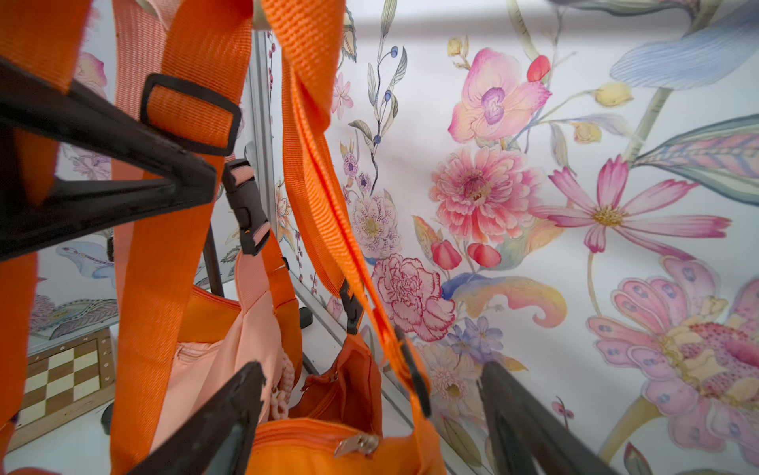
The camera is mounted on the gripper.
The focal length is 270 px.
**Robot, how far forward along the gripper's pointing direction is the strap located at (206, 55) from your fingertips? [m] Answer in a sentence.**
The forward distance from the fingertips along the approach axis to the strap located at (206, 55) is 0.088 m.

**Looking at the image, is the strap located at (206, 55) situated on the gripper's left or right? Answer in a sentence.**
Relative to the gripper, the strap located at (206, 55) is on the left.

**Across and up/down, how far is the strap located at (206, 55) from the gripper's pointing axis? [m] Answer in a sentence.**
To line the gripper up with the strap located at (206, 55) in its own frame, it should move 0.081 m to the left and 0.100 m up.

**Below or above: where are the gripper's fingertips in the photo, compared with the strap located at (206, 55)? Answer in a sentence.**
In the photo, the gripper's fingertips are below the strap located at (206, 55).

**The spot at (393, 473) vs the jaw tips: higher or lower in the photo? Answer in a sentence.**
The spot at (393, 473) is lower in the photo.

